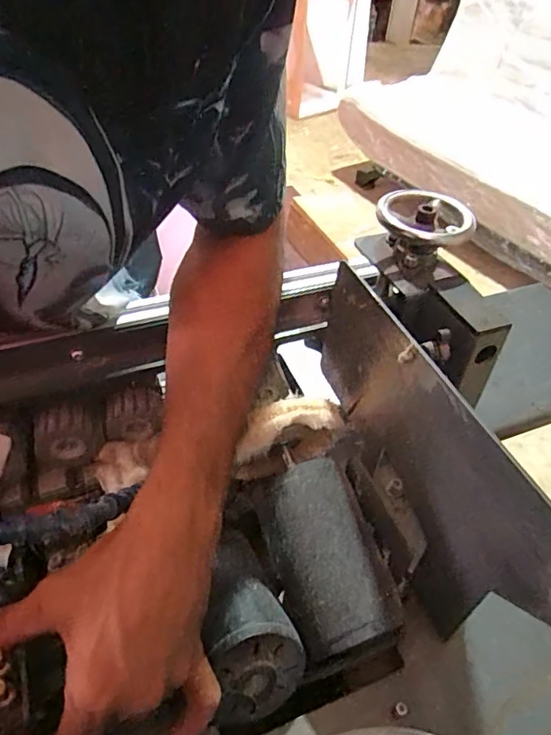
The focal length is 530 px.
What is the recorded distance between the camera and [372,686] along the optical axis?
1.256 ft

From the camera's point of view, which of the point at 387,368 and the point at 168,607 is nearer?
the point at 168,607

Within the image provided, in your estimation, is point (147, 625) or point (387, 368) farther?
point (387, 368)

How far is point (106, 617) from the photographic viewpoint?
0.916 ft

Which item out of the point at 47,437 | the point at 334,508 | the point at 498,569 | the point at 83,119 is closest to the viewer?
the point at 83,119

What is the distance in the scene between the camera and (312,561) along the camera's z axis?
0.368 m

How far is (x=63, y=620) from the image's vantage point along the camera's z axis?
0.290 metres

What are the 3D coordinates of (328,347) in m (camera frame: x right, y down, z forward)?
(0.048, -0.018, 0.479)

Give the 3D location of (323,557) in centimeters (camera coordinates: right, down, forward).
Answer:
(3.3, 13.2, 36.7)

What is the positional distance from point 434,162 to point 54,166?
2.339m

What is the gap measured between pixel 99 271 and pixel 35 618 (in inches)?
7.86

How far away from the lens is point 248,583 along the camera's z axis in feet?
1.232

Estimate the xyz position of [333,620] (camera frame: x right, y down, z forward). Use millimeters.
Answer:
(39, 169, 352)

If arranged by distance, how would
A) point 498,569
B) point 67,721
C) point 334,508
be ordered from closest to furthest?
point 67,721 < point 498,569 < point 334,508

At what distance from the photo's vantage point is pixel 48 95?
0.721 feet

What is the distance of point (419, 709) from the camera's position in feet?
1.208

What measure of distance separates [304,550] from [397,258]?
0.229 m

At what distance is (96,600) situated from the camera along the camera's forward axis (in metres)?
0.284

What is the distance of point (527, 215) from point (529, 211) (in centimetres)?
1.3

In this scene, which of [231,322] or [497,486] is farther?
[231,322]

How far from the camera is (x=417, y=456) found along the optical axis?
36.8 cm

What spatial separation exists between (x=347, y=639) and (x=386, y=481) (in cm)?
11.9

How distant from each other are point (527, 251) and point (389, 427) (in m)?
1.921
